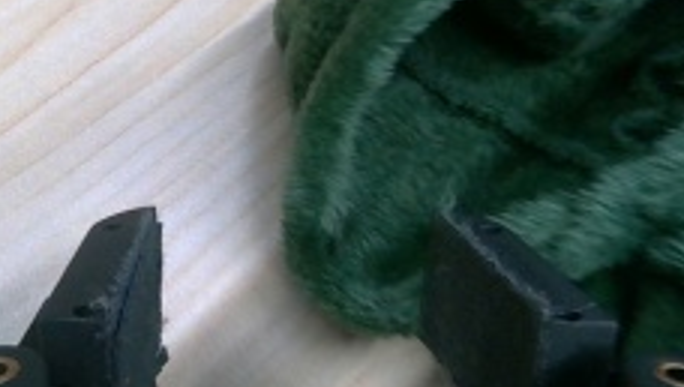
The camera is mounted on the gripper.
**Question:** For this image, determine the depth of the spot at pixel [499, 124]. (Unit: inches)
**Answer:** ~6.4 in.

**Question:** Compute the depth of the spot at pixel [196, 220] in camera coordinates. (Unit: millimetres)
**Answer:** ~141 mm.

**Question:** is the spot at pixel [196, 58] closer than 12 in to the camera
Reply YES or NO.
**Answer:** YES.

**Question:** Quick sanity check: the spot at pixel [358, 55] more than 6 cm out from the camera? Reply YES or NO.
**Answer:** YES.

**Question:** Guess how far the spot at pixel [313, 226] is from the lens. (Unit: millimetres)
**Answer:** ~128 mm.

